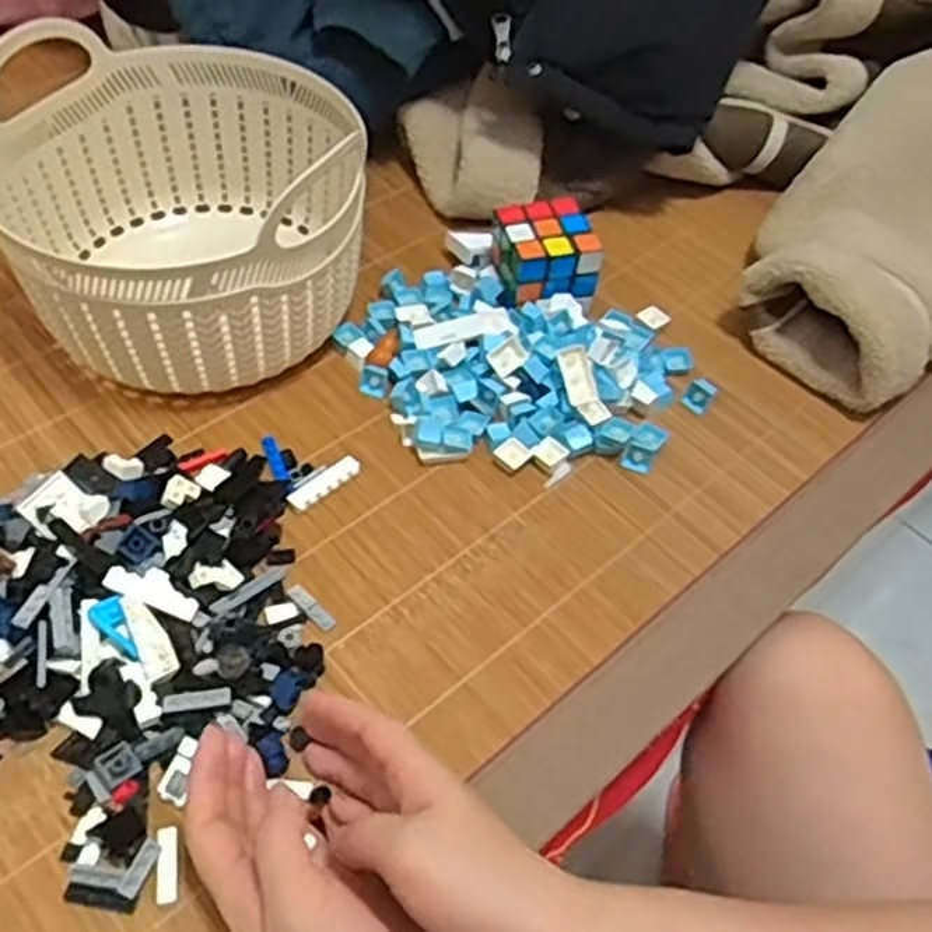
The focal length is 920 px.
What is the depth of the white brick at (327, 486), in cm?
54.2
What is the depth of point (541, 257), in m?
0.611
